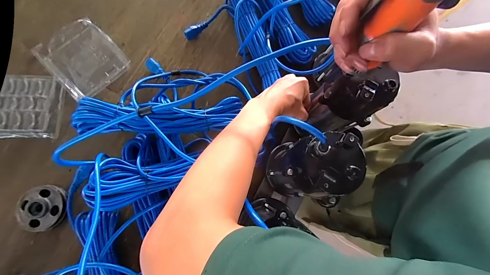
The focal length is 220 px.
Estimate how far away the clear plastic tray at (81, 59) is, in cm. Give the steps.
Edge pixels: (58, 29), (107, 86)
Real size ≈ 18.0 cm
Apparent size = sqrt((107 - 58)^2 + (86 - 29)^2) = 75 px
Distance from the camera = focal length * real size / apparent size = 220 * 18.0 / 75 = 52.8 cm
